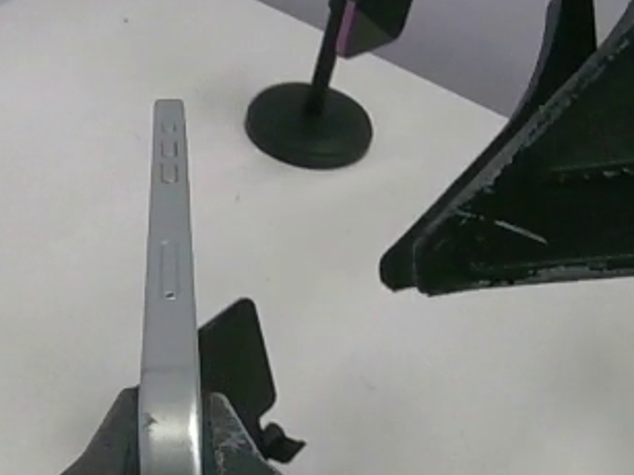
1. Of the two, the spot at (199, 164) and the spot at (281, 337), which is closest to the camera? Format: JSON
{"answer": "spot at (281, 337)"}
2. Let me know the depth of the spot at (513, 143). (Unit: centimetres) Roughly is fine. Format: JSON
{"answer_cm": 20}
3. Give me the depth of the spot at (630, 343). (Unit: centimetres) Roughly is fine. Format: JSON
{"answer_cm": 62}
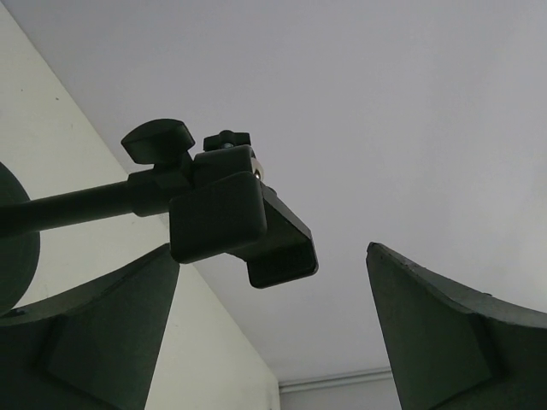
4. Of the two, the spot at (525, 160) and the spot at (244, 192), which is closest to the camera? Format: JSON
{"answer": "spot at (244, 192)"}
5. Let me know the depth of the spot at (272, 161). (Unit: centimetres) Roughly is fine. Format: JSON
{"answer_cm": 39}
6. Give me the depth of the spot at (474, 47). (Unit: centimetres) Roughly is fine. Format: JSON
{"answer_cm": 31}
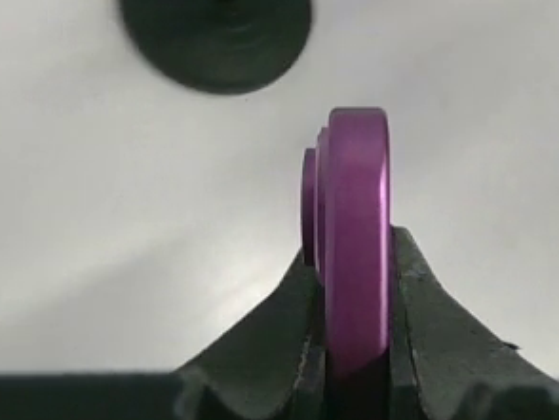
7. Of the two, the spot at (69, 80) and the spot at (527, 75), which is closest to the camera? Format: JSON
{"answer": "spot at (69, 80)"}
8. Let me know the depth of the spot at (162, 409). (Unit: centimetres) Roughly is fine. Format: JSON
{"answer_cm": 4}
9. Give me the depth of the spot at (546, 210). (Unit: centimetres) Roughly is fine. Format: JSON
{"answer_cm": 47}
